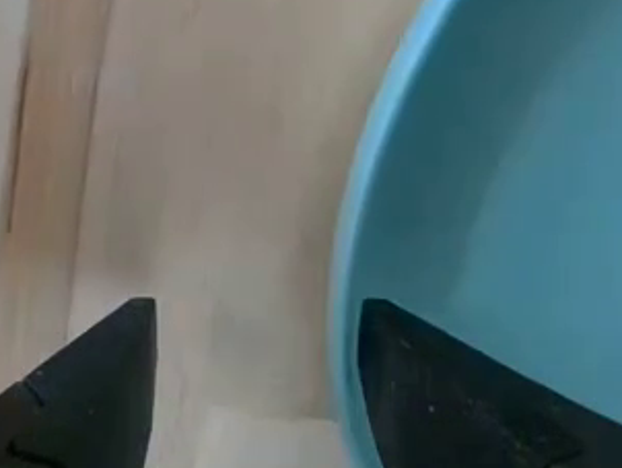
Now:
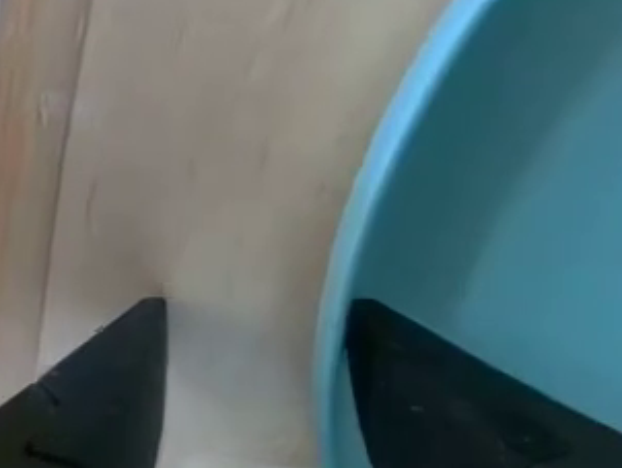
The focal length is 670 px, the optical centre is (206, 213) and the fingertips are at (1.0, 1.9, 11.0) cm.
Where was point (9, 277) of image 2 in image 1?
[43, 243]
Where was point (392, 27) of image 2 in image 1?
[387, 1]
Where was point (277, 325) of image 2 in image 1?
[292, 287]
